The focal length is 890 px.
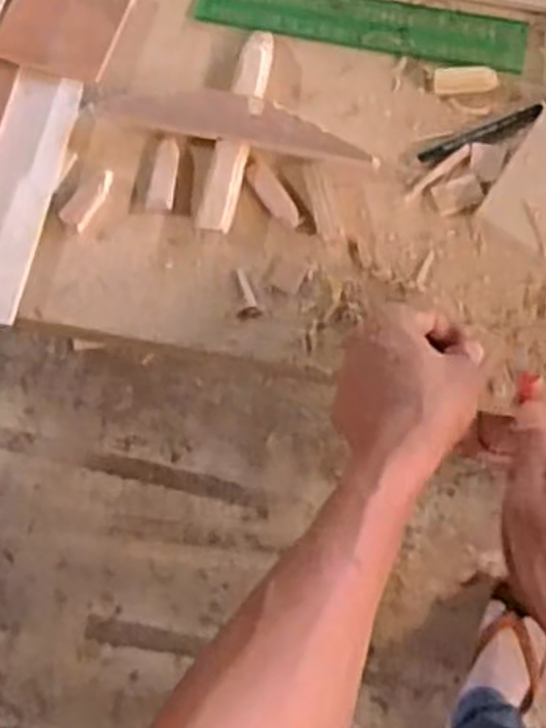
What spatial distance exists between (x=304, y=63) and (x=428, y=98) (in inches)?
3.81

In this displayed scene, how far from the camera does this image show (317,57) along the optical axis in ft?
2.091

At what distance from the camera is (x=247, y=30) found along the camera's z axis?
64.3 centimetres

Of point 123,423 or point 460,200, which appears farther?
point 123,423

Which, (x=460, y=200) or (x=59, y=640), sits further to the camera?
(x=59, y=640)

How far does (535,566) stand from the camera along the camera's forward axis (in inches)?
18.53

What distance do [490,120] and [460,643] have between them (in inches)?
35.28

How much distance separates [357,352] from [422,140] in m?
0.180

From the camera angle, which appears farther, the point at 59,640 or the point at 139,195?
the point at 59,640

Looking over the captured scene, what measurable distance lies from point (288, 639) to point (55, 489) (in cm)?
102.7

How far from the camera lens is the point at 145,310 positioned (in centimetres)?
61.4

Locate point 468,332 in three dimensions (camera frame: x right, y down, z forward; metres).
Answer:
(0.130, -0.023, 0.594)

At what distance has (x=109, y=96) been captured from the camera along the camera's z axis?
0.636m

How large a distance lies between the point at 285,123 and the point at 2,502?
93.9cm

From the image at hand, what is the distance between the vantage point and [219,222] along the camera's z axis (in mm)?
609

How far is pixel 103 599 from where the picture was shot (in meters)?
1.345

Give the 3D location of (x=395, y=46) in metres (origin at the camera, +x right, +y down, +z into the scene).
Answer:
(0.091, -0.236, 0.631)

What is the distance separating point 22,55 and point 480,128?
342mm

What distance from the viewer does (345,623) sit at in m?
0.419

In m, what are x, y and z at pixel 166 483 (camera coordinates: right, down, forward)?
(-0.153, 0.164, 1.373)

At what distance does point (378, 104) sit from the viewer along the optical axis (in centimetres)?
62.5
